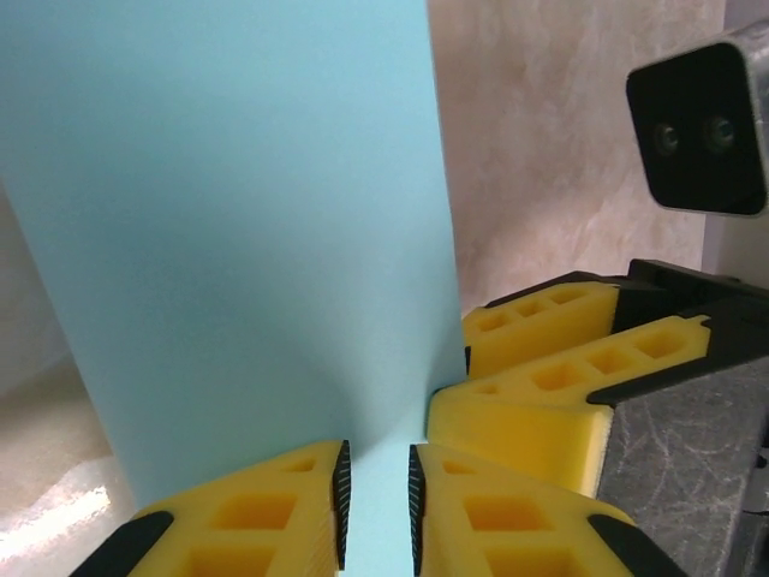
What movement along the gripper's own three axes takes its tips to the turquoise paper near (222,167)? A rough figure will do.
Left 1 in / up 2 in / forward 0 in.
